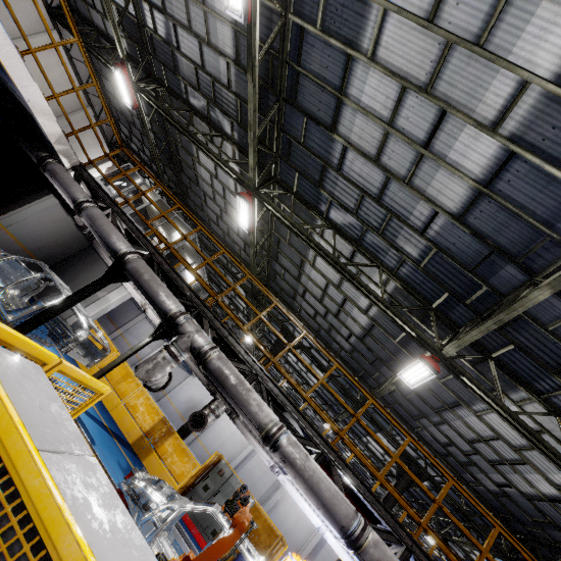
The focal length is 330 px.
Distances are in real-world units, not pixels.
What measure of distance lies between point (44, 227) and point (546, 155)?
57.1 feet

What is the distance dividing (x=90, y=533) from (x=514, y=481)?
14545 millimetres

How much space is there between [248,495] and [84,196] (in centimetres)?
772

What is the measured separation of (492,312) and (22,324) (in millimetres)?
10487

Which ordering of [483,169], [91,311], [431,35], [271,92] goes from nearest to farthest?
[431,35], [483,169], [271,92], [91,311]

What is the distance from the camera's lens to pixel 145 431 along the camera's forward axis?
12.9m

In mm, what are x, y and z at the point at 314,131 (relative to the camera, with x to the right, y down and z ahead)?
(942, -4063, 8831)

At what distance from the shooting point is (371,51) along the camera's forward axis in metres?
6.36

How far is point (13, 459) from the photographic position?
4.02 ft

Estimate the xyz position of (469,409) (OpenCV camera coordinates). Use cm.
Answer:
(624, 424, 1060)

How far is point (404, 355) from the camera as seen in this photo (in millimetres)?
11823

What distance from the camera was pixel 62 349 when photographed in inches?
324

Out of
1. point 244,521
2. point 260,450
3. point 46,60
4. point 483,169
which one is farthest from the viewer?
point 46,60

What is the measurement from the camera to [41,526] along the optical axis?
1.15 meters

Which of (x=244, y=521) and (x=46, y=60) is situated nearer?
(x=244, y=521)

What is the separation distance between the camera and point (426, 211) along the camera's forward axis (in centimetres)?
759

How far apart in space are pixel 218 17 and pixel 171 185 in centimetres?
1281

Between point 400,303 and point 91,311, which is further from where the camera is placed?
point 91,311

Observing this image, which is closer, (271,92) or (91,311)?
(271,92)

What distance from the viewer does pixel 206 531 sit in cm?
1250

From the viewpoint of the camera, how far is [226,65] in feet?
32.6

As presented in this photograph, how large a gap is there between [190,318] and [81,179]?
20.9 feet

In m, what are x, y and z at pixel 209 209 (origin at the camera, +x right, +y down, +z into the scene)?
(-3.90, -3.94, 18.19)
